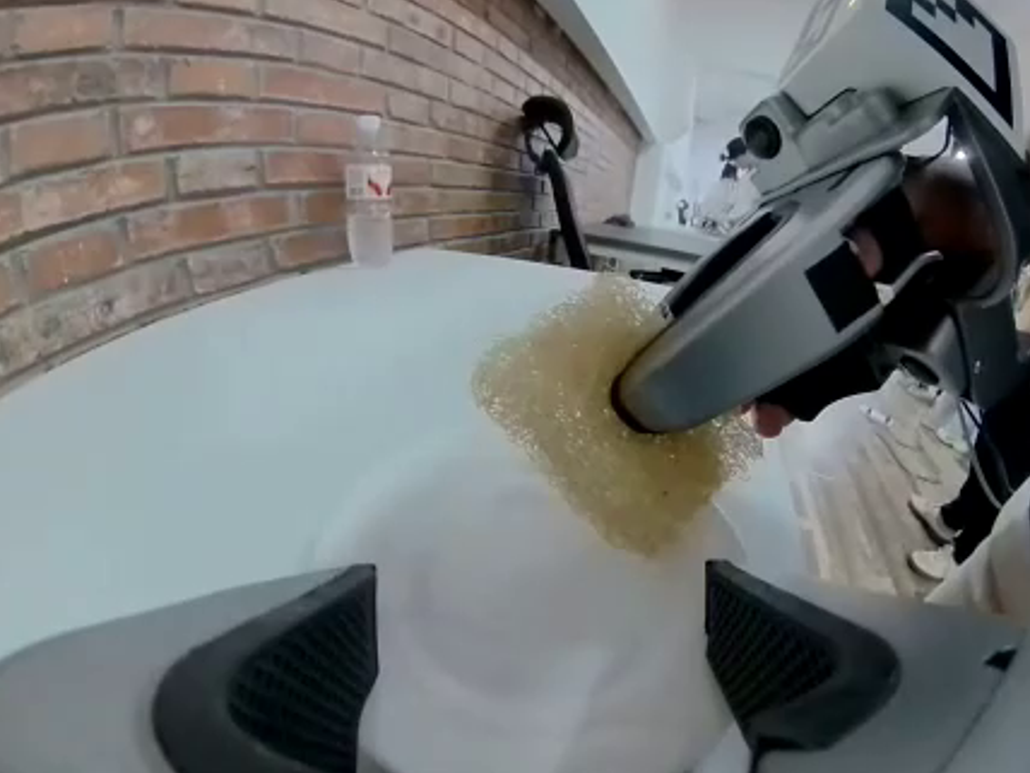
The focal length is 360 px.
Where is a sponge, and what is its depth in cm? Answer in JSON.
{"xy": [545, 379], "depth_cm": 11.6}
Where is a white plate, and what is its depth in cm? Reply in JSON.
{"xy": [545, 685], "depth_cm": 9.0}
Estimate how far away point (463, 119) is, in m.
0.692
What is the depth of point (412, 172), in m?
0.618
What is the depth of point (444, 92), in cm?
60.8
